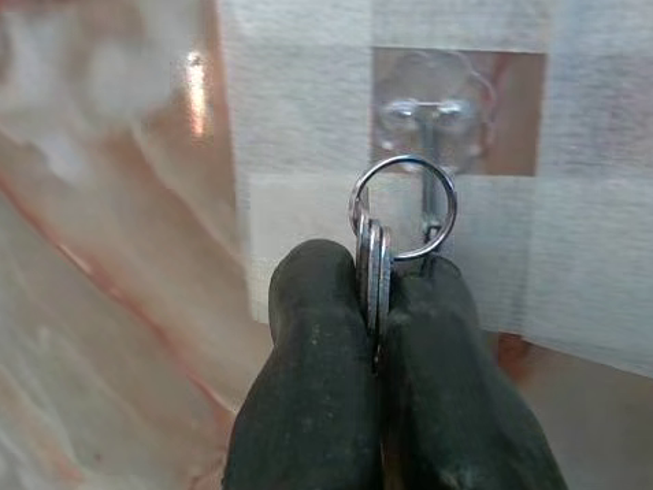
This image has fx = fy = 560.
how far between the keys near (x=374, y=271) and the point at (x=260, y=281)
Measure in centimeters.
3.4
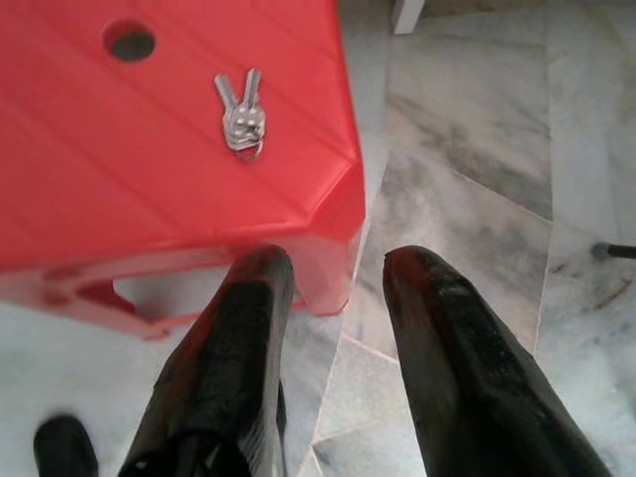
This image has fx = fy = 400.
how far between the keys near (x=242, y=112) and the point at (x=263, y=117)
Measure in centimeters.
1.2
